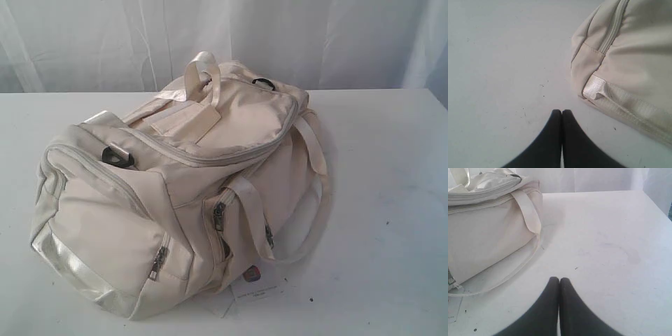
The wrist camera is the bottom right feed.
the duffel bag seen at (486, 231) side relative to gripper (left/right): left
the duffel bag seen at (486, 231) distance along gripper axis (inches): 9
